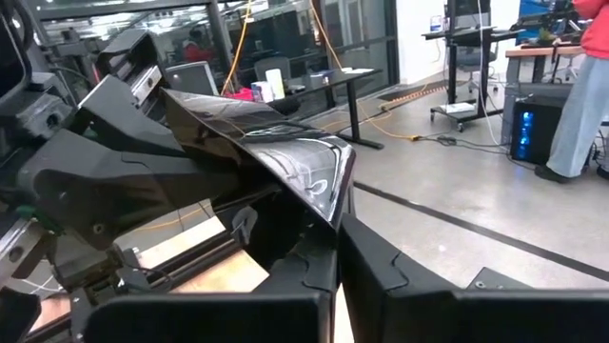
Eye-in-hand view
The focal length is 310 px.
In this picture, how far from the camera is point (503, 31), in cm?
approximately 289.4 cm
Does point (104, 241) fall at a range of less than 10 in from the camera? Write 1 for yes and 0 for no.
1
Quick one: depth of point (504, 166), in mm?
approximately 2486 mm
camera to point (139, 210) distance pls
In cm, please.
approximately 14.8 cm
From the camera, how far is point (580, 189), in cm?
approximately 204.0 cm
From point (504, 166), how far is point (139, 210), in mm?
approximately 2863 mm
